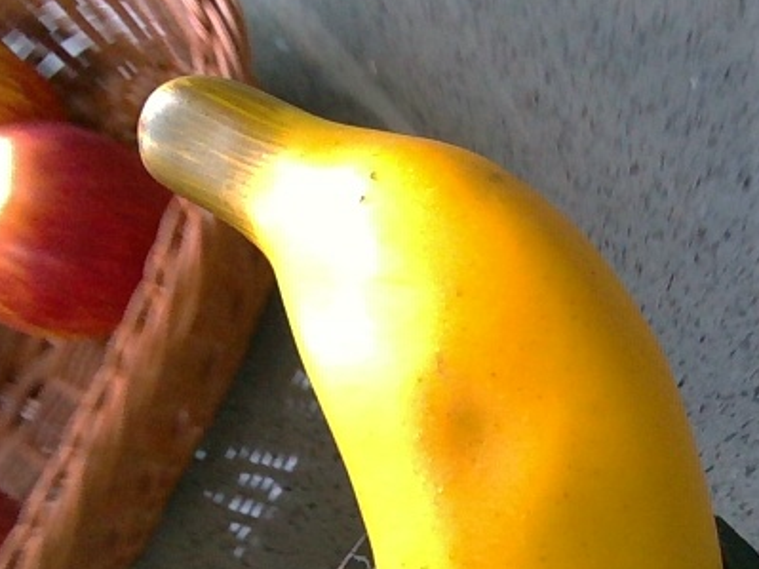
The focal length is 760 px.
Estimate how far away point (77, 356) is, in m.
0.297
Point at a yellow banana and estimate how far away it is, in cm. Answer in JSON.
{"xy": [489, 370], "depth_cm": 7.1}
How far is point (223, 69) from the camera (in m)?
0.220
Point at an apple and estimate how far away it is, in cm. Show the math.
Location: (44, 214)
Edges: (4, 325), (78, 127)
Apparent size = √((78 − 4)² + (325 − 127)²) = 211 px
Physical size ≈ 6.8 cm
Distance from the camera = focal length × physical size / apparent size = 760 × 6.8 / 211 = 24.5 cm
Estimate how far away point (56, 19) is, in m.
0.302
